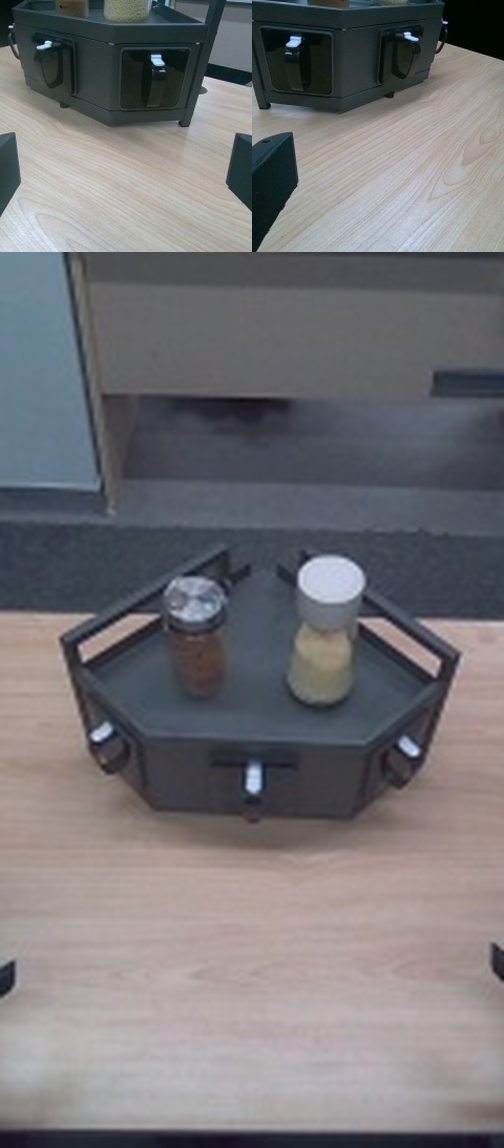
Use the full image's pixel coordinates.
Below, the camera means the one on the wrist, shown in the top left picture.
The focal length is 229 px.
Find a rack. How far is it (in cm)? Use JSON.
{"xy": [95, 67], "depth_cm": 32.9}
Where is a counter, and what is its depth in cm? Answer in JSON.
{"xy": [117, 184], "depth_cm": 27.1}
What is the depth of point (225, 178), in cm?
28.3
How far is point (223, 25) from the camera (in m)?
1.462
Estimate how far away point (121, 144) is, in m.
0.338
